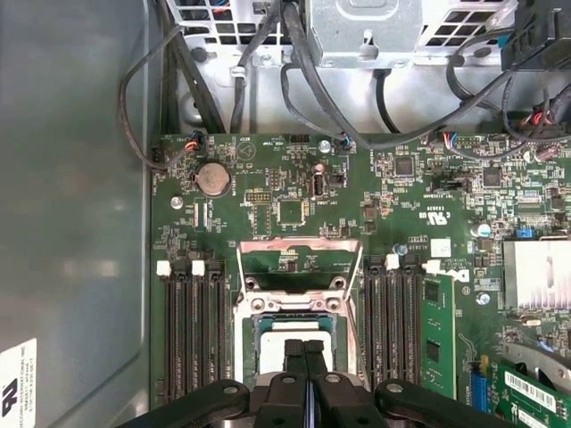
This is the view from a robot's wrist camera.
Q1. Roughly how far is the cpu cover at pixel (300, 245) from pixel (162, 242) in the actual scene, in cm?
A1. 8.7

Q2. Pixel (165, 146): less than 40 cm from camera? Reply YES or NO.
A2. YES.

Q3. How far off is the cpu cover at pixel (300, 245) from whoever took this picture, in cm?
A3. 22.4

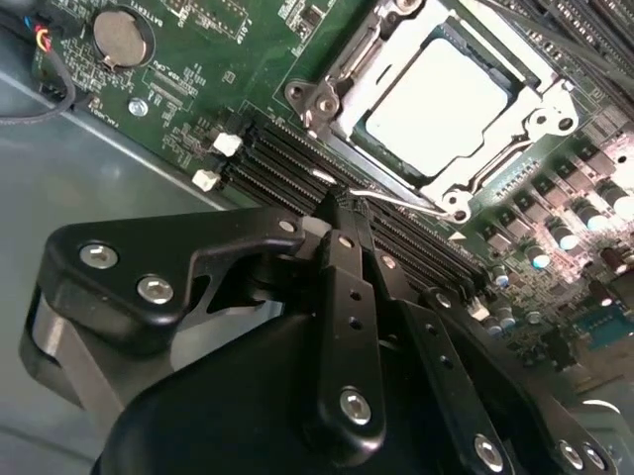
Q4. Roughly how far is the cpu at pixel (436, 104) from pixel (314, 52) in the actual scene, in cm?
A4. 5.1

Q5. The cpu at pixel (436, 104): less than 35 cm from camera? Reply YES or NO.
A5. YES.

Q6. How far off is the cover at pixel (535, 128) from whoever took this picture, in cm?
A6. 15.4

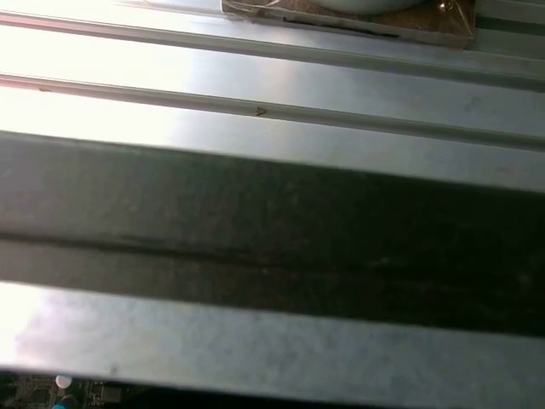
Q7. Roughly how far is pixel (135, 122) from pixel (363, 65) in the actual scene, in cm?
A7. 14.6

Q8. Pixel (249, 30): less than 30 cm from camera? Reply YES or NO.
A8. YES.

Q9. How far off is pixel (297, 89) from whoever took this picture, in cm?
A9. 21.0

